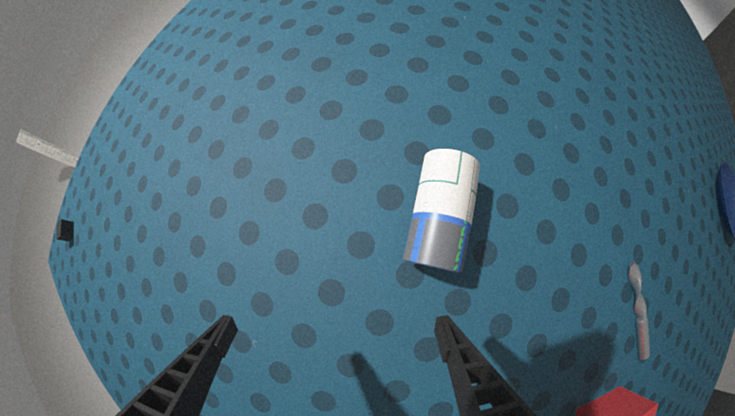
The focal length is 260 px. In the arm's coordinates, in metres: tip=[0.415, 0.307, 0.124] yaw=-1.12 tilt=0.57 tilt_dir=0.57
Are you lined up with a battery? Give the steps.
Battery: at (443, 211)
Going straight down, the gripper lands at: (353, 302)
Error right in the picture ≈ 0.049 m
Error up in the picture ≈ 0.047 m
Picture right, in the arm's axes = (cos(yaw), sin(yaw)) = (cos(-1.12), sin(-1.12)) = (0.436, -0.900)
Picture up, in the arm's axes = (-sin(yaw), cos(yaw)) = (0.900, 0.436)
Move = error right × picture right + error up × picture up = 0.049 × (0.436, -0.900) + 0.047 × (0.900, 0.436) = (0.064, -0.024) m
New position = tip + move = (0.415, 0.307) + (0.064, -0.024) = (0.479, 0.283) m
Distance to move = √(0.064² + (-0.024)²) = 0.068 m
Lined up (within 0.02 m)? 0.068 ≥ 0.02, so no
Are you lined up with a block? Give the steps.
Block: at (70, 230)
Going straight down, the gripper lands at: (353, 302)
Error right in the picture ≈ -0.387 m
Error up in the picture ≈ 0.048 m
Picture right, in the arm's axes = (cos(yaw), sin(yaw)) = (cos(-1.12), sin(-1.12)) = (0.436, -0.900)
Picture up, in the arm's axes = (-sin(yaw), cos(yaw)) = (0.900, 0.436)
Move = error right × picture right + error up × picture up = -0.387 × (0.436, -0.900) + 0.048 × (0.900, 0.436) = (-0.126, 0.369) m
New position = tip + move = (0.415, 0.307) + (-0.126, 0.369) = (0.289, 0.676) m
Distance to move = √((-0.126)² + 0.369²) = 0.390 m
Lined up (within 0.02 m)? 0.390 ≥ 0.02, so no
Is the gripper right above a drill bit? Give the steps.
Drill bit: at (640, 312)
Going straight down, the gripper lands at: (353, 302)
Error right in the picture ≈ 0.227 m
Error up in the picture ≈ -0.042 m
Picture right, in the arm's axes = (cos(yaw), sin(yaw)) = (cos(-1.12), sin(-1.12)) = (0.436, -0.900)
Picture up, in the arm's axes = (-sin(yaw), cos(yaw)) = (0.900, 0.436)
Move = error right × picture right + error up × picture up = 0.227 × (0.436, -0.900) + (-0.042) × (0.900, 0.436) = (0.061, -0.223) m
New position = tip + move = (0.415, 0.307) + (0.061, -0.223) = (0.476, 0.084) m
Distance to move = √(0.061² + (-0.223)²) = 0.231 m
Lined up (within 0.02 m)? 0.231 ≥ 0.02, so no
